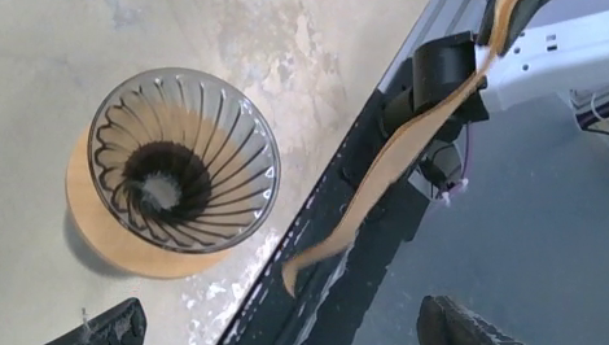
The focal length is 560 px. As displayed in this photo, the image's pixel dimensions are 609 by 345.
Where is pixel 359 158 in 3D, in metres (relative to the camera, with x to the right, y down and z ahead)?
(0.062, -0.014, 0.623)

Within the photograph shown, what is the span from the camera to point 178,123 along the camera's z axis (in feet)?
1.178

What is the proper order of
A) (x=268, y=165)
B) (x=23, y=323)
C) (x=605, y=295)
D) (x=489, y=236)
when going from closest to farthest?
(x=268, y=165)
(x=23, y=323)
(x=489, y=236)
(x=605, y=295)

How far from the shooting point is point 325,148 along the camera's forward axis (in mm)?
608

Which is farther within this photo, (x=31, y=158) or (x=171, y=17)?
(x=171, y=17)

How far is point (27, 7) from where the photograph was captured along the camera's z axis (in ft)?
1.662

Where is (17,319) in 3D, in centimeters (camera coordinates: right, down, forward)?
(-22.0, 11.3, 42.4)

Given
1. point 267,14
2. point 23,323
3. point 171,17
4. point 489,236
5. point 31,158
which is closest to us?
point 23,323

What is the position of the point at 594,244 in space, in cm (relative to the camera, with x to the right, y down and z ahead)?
(40.5, 10.1, 75.8)

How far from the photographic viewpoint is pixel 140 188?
1.193 ft

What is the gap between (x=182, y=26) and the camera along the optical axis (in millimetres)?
573

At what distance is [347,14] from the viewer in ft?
2.244

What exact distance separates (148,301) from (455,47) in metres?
0.361

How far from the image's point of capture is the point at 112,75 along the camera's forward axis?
0.522 metres

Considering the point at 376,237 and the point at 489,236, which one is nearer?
the point at 376,237

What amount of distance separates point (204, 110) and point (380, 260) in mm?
303

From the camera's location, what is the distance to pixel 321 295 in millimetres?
542

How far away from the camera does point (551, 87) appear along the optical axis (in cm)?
49.9

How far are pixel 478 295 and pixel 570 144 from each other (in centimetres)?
30.9

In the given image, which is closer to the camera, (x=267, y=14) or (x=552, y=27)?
(x=552, y=27)

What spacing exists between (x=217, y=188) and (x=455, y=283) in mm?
363

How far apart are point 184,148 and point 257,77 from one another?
0.239 m

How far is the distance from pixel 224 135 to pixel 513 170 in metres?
0.492
